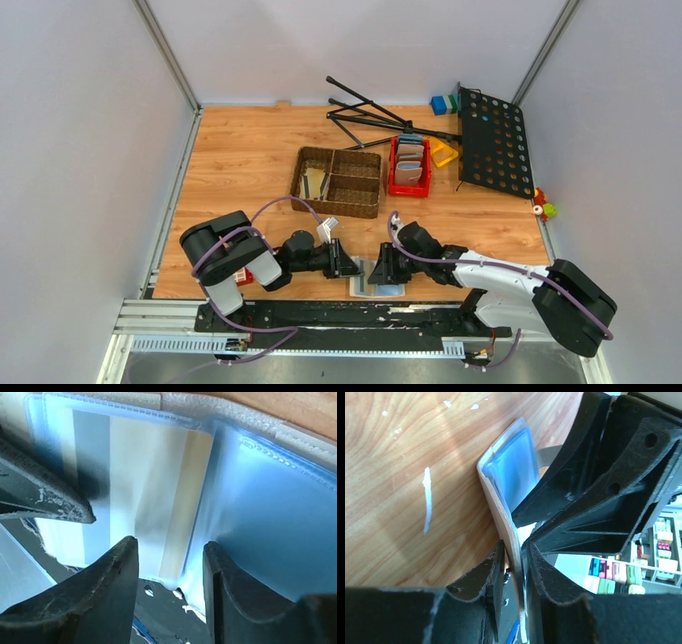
(1) What's the left-right separation from the fingertips to the credit cards at <144, 494>?
Solution: left: 0.4 inches
(2) In the approach direction, what's the distance between the fingertips and the credit cards at <144, 494>?
Solution: 0.4 inches
